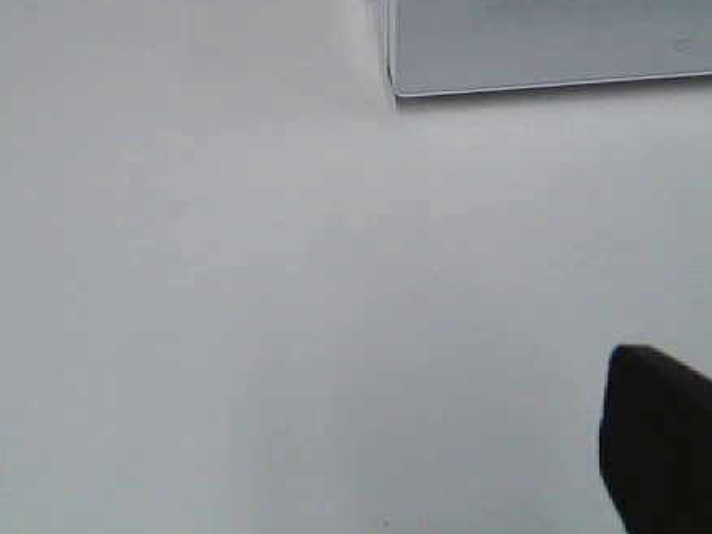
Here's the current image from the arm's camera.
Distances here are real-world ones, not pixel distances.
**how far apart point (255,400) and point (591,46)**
299 millimetres

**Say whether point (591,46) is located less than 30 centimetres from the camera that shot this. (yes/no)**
No

